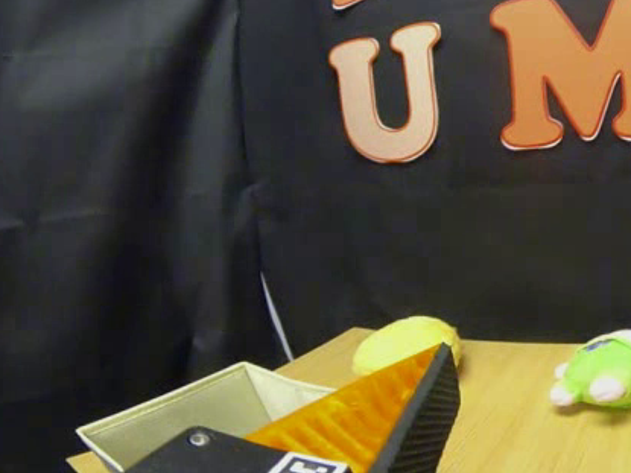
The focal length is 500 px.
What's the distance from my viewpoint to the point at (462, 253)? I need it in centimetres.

95.6

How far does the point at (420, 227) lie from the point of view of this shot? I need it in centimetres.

101.6

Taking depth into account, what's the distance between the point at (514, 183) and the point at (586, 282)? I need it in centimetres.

24.5

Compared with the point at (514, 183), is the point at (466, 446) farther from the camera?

Nope.

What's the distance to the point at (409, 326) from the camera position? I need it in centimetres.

77.2

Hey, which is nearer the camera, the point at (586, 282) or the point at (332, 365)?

point at (586, 282)

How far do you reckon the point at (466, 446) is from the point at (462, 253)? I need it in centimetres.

48.9

